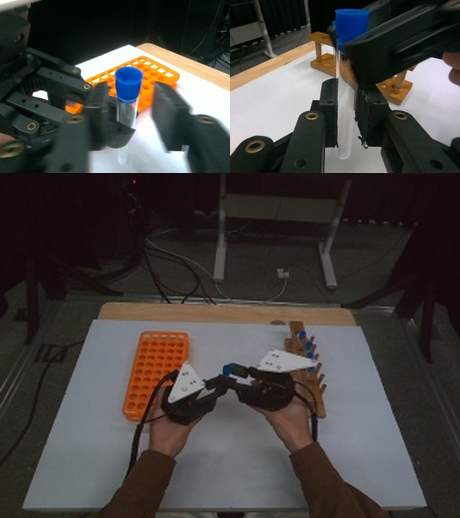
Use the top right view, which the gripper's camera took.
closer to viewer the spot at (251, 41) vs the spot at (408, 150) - the spot at (408, 150)
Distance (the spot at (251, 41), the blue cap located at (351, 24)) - 228.2 centimeters
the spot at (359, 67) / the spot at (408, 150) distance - 3.9 centimeters
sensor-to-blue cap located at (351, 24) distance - 6.1 centimeters
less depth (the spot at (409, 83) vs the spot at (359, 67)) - the spot at (359, 67)
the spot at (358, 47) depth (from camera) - 6.6 centimeters
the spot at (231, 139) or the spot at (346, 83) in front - the spot at (346, 83)
